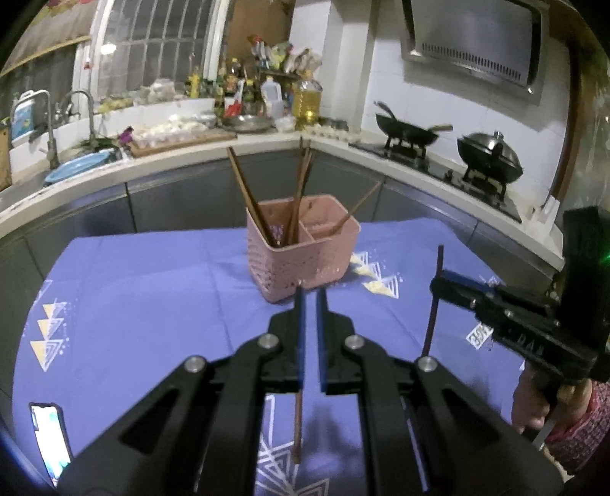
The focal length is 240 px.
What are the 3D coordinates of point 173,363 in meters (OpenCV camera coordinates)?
(-0.167, 0.150, 0.228)

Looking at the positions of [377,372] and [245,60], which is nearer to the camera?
[377,372]

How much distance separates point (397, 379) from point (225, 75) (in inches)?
56.88

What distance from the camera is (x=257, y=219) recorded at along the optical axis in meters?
0.332

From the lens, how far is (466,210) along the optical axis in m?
0.632

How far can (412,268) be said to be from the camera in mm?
478

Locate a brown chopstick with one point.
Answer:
(297, 431)

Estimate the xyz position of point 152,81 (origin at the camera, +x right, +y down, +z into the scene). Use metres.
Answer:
(-0.846, -0.870, 0.835)

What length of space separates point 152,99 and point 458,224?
137.2cm

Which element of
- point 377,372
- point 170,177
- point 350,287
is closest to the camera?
point 377,372

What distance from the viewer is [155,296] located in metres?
0.299

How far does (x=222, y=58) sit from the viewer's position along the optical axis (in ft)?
3.118

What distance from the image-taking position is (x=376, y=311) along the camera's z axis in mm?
362

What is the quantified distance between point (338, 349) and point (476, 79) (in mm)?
1375

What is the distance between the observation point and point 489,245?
60.8 centimetres

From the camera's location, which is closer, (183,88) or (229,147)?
(229,147)

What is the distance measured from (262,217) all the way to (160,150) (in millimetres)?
521

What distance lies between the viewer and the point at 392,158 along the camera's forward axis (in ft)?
2.730
